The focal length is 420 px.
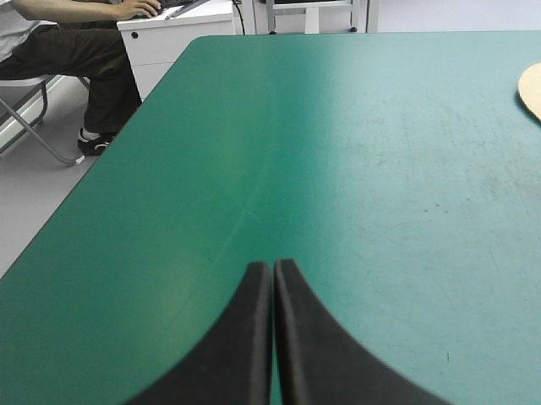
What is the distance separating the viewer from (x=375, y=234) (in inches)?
14.54

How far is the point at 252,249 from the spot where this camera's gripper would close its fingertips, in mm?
246

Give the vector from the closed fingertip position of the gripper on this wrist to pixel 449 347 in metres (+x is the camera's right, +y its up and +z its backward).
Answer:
(0.122, -0.081, -0.167)

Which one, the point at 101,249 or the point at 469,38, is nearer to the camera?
the point at 101,249

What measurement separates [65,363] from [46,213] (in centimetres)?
123.4

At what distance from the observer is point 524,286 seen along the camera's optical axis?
32.1cm

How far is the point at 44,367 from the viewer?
293 millimetres

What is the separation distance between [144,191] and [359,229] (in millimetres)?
220

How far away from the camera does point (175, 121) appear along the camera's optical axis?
0.538 m

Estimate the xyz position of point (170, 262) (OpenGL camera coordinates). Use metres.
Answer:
(-0.083, -0.070, -0.358)

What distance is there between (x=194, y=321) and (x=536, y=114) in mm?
457

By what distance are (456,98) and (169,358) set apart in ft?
1.514

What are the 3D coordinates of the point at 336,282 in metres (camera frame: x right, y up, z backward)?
(0.055, -0.080, -0.333)

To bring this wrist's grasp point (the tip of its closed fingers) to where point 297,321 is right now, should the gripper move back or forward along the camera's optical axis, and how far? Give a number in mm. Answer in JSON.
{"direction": "back", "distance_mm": 37}

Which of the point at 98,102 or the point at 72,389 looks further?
the point at 98,102

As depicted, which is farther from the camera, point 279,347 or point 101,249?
point 101,249

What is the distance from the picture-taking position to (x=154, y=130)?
1.720 ft

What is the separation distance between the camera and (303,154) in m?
0.468

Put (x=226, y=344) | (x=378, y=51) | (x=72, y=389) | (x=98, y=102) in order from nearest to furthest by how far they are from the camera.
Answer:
1. (x=226, y=344)
2. (x=72, y=389)
3. (x=378, y=51)
4. (x=98, y=102)

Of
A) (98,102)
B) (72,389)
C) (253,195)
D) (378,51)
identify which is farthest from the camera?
(98,102)

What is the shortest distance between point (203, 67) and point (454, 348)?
52.8cm

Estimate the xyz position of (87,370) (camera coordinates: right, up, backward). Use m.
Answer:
(-0.123, -0.130, -0.289)

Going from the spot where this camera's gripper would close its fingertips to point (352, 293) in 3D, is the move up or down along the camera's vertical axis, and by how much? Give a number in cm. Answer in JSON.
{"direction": "down", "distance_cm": 5.5}

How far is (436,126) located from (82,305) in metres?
0.416

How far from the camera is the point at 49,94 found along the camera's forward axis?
202.2 centimetres

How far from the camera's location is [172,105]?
0.570m

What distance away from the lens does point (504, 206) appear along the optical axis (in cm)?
38.8
